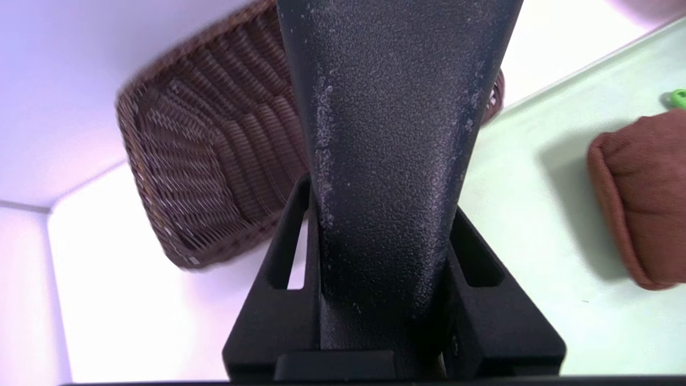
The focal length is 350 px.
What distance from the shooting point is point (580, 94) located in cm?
32.6

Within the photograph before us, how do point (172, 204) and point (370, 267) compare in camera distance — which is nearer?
point (370, 267)

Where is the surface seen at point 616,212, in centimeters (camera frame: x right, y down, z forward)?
(21.0, 1.3, 26.2)

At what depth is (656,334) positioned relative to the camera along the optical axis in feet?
0.884

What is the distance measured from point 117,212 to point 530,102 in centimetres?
49.5

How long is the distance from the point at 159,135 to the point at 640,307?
17.61 inches

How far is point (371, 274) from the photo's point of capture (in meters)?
0.088

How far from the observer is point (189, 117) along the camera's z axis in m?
0.365

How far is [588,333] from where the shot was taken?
0.922 feet

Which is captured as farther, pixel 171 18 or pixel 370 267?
pixel 171 18

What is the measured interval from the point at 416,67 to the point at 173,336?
0.411 meters

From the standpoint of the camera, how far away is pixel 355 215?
83 millimetres

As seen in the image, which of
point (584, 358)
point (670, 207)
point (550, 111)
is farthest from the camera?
point (550, 111)

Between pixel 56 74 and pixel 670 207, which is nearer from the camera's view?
pixel 670 207

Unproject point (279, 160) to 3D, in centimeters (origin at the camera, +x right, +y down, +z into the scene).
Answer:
(-7.0, -3.9, 38.4)

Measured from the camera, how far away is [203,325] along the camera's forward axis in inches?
14.65

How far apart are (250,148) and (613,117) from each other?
1.192 feet

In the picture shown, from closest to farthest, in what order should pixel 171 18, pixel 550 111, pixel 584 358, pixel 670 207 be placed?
pixel 670 207 < pixel 584 358 < pixel 171 18 < pixel 550 111

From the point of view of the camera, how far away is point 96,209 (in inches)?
17.60

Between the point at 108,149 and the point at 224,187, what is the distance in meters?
0.163

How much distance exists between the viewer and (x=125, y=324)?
0.397 m

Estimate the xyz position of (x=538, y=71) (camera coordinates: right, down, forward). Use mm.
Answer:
(196, -124, 342)

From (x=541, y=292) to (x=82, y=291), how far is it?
0.511 meters
